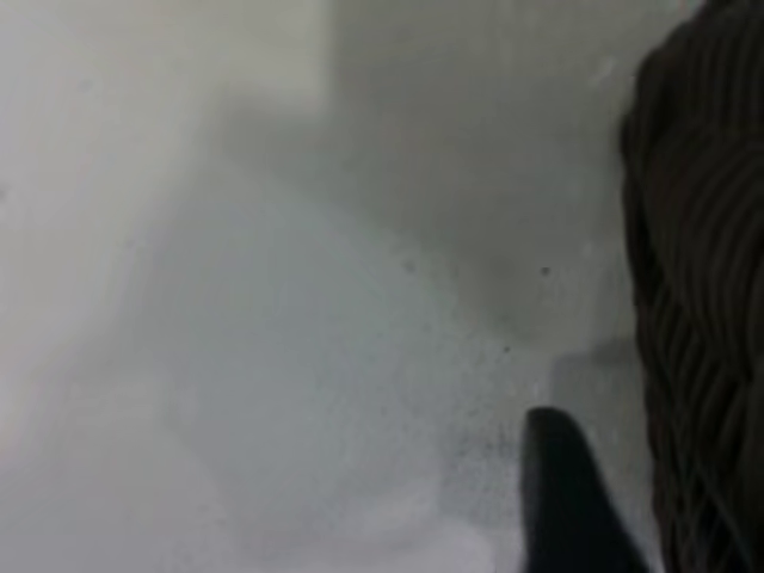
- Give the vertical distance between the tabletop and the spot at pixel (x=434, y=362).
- approximately 0mm
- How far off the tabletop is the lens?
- approximately 134mm
